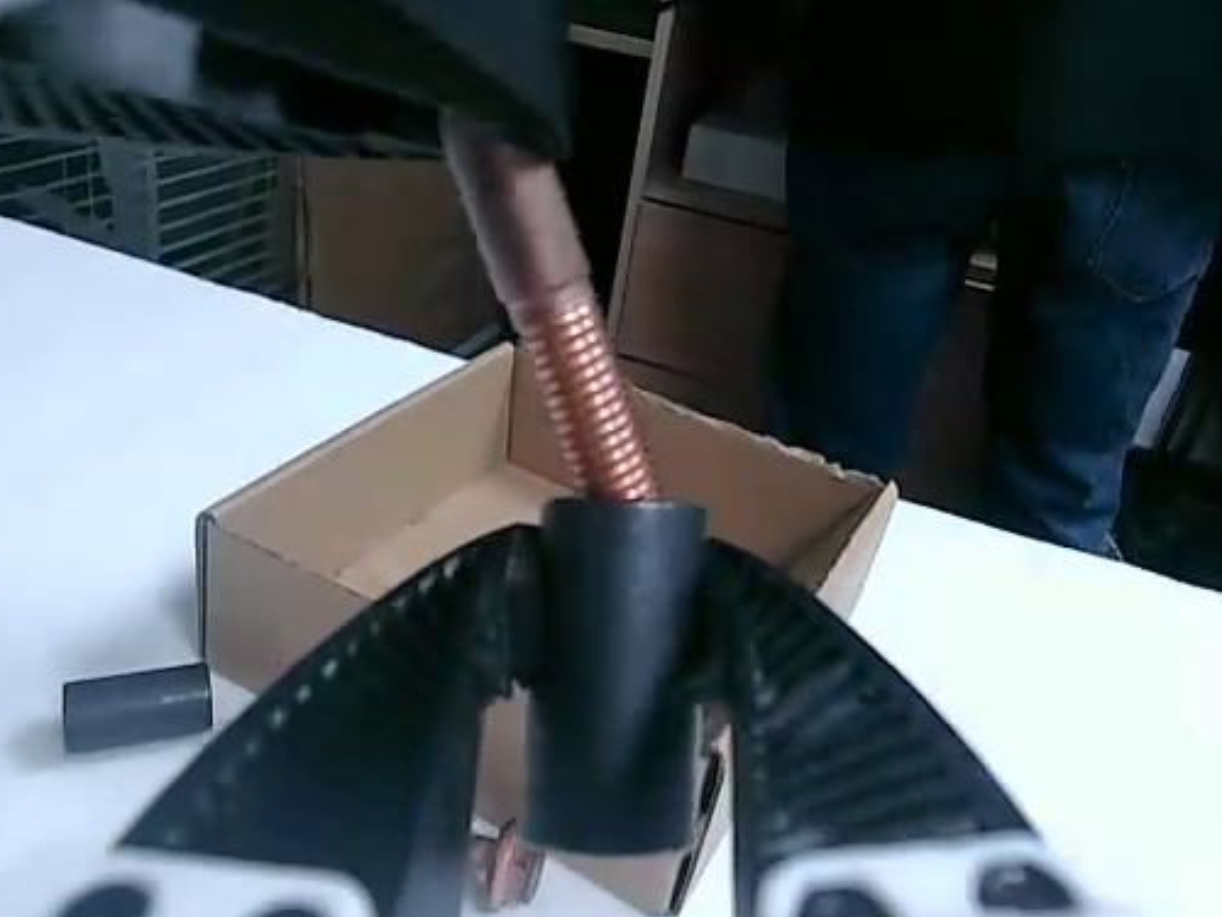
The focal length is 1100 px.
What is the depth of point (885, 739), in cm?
9.5
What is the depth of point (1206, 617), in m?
0.423
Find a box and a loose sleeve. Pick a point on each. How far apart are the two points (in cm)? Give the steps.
Box: pixel (318, 539), depth ≈ 33.3 cm
Loose sleeve: pixel (140, 703), depth ≈ 27.8 cm
Gap in the image plane ≈ 4.4 cm
Depth gap = 33.3 − 27.8 = 5.5 cm
Total distance = √(gap in the image plane² + depth gap²) = √(4.4² + 5.5²) = 7.0 cm
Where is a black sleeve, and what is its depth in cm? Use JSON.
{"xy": [614, 663], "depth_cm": 12.4}
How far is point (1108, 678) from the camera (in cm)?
38.0
